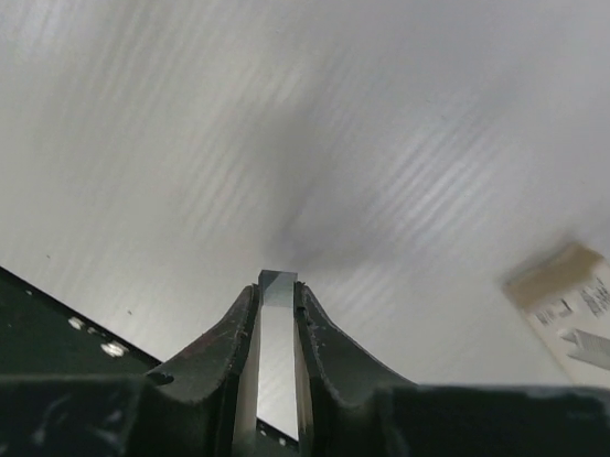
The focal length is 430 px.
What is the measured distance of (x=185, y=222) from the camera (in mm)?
154

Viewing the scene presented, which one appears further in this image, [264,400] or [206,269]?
[264,400]

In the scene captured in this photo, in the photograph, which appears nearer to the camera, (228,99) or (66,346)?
(228,99)

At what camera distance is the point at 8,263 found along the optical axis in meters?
0.16

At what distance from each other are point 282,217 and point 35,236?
0.09 meters

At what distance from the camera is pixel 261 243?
0.511 ft

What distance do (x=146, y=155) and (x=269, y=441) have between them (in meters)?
0.13

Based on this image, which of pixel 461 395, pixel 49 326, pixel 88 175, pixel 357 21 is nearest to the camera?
pixel 461 395

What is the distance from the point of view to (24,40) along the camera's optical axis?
133 mm

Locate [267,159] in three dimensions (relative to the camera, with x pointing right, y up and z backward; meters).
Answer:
(-0.013, 0.023, -0.144)

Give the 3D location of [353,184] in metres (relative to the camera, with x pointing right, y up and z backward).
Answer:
(0.016, 0.015, -0.146)

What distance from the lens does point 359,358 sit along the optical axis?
8.6 cm

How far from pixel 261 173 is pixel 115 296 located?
7.8 centimetres

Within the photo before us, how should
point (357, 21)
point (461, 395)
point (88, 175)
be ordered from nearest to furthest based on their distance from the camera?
point (461, 395) < point (357, 21) < point (88, 175)

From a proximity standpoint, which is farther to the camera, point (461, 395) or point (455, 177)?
point (455, 177)

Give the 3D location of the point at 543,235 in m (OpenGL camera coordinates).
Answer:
(0.082, -0.002, -0.150)

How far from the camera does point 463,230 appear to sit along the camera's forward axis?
5.94 inches

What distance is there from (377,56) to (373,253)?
65 mm

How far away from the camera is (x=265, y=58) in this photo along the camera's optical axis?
0.437 ft

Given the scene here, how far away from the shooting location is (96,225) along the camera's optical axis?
156 millimetres

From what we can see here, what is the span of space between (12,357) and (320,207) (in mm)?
147

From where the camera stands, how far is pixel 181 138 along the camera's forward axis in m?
0.14

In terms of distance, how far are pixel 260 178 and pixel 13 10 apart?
0.303ft
